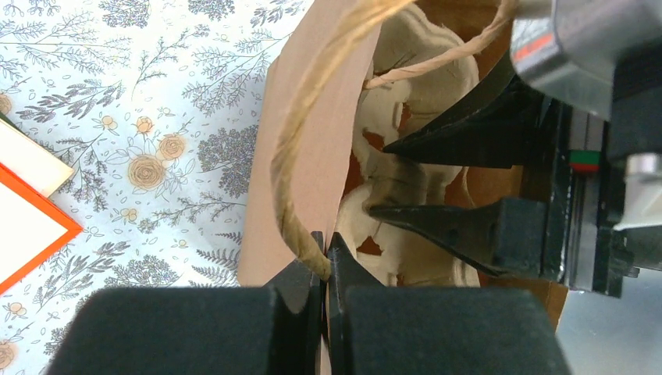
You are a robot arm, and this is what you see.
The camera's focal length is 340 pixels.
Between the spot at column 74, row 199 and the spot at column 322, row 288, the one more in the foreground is the spot at column 322, row 288.
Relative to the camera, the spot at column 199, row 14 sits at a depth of 41.2 centimetres.
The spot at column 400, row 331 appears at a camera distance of 3.1 centimetres.
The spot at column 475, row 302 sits 3.3 centimetres from the camera.
